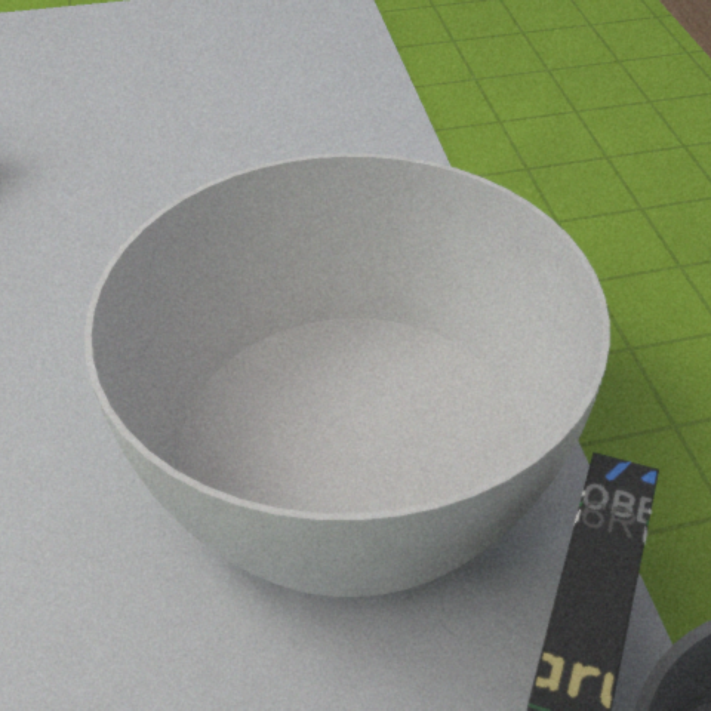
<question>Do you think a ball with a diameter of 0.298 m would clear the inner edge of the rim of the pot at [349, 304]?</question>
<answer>No.</answer>
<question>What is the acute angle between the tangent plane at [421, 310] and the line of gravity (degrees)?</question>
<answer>Around 25 deg.</answer>
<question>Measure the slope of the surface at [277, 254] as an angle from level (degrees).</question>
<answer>Around 74 deg.</answer>
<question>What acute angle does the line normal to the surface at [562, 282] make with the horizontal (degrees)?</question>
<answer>Around 7 deg.</answer>
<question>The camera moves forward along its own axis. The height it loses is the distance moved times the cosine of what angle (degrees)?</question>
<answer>Around 44 deg.</answer>
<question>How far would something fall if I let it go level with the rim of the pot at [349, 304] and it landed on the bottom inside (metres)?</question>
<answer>Around 0.071 m.</answer>
